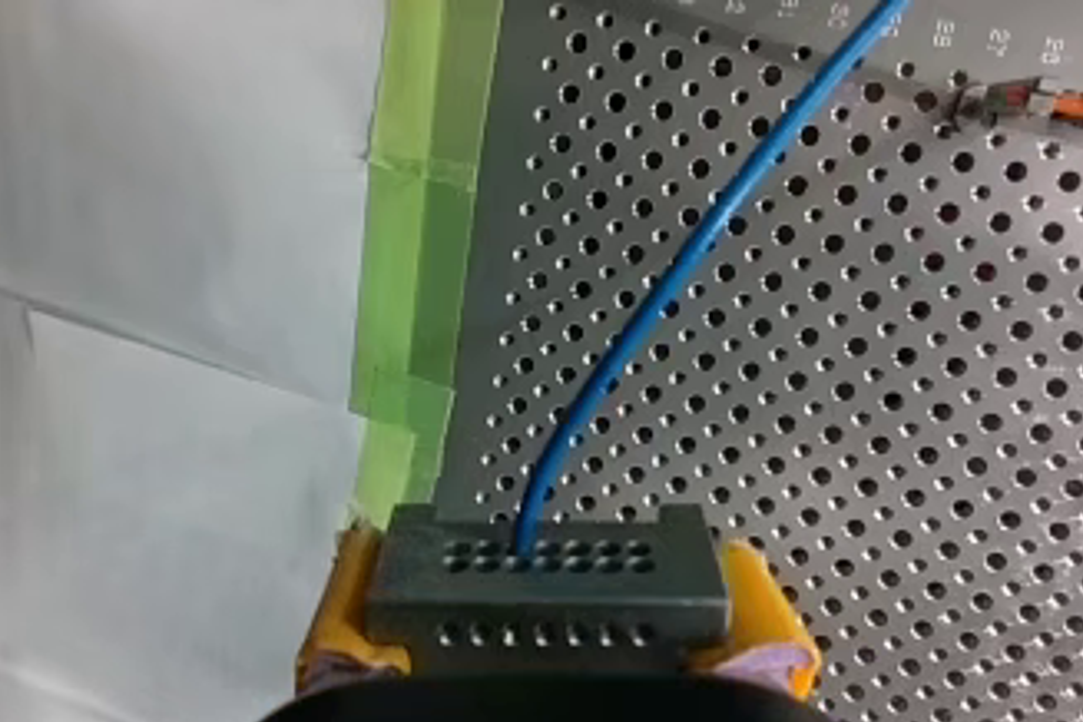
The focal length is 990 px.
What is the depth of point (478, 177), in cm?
44.0
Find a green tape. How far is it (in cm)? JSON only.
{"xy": [438, 41], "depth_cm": 42.7}
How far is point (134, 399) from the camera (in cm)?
52.1
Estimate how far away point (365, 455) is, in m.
0.493
